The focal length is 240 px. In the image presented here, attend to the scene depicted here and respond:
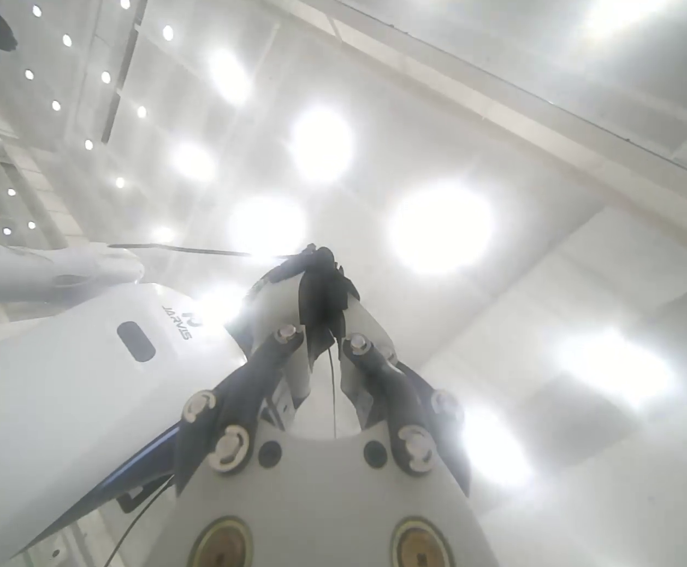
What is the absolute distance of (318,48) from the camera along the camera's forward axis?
246.8cm

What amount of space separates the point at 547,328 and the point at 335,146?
2480mm

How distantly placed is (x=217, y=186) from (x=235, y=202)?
38.7 centimetres

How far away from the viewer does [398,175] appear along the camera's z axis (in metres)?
2.42

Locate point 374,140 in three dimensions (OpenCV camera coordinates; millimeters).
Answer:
(293, -1428, 2434)

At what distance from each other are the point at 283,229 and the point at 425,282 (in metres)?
1.69

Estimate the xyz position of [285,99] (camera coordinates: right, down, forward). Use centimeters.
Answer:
(-66.1, -205.3, 265.2)

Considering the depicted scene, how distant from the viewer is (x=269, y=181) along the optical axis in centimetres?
282.2

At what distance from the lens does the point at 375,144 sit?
243.8 cm

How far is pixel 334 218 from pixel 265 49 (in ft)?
6.88

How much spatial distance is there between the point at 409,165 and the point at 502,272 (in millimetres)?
1316

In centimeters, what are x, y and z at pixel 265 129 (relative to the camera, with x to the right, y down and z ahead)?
(-92.9, -179.5, 276.8)

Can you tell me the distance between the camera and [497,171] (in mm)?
2167

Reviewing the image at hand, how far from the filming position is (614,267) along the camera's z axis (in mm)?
1920

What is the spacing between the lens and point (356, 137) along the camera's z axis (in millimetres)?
2469

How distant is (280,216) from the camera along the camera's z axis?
9.240 ft

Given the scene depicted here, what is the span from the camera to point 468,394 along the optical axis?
244.7 centimetres

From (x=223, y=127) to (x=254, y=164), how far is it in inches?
27.45
